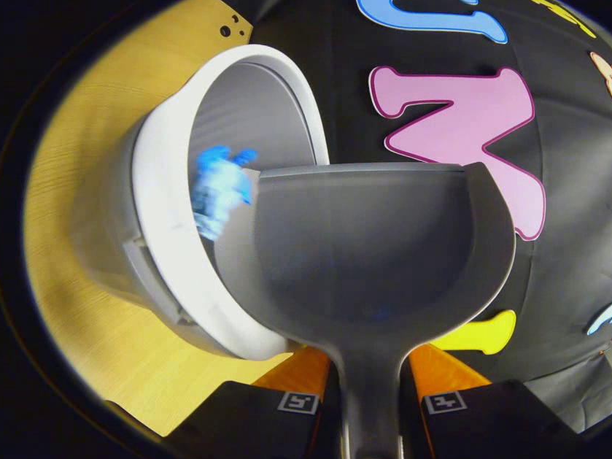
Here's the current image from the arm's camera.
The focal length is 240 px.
### What is the depth value of the spot at pixel column 537, row 276? (Unit: inches)
Approximately 11.1 in

### What depth would a depth sensor at the camera report for the spot at pixel column 508, row 167? (Unit: inches)
Approximately 10.3 in

### Tell me the distance between the spot at pixel column 537, row 276 and the spot at pixel column 531, row 207. (Unit: inches)
Approximately 6.8 in

### Of the spot at pixel column 531, row 207 and the spot at pixel column 314, row 233, which has the smaller depth?
The spot at pixel column 314, row 233

### distance from the spot at pixel column 508, row 167 to the spot at pixel column 343, row 363? (Unit: inches)
Approximately 15.9 in

### What distance separates the spot at pixel column 317, row 71 from the camera? (Unit: inches)
Approximately 14.2 in

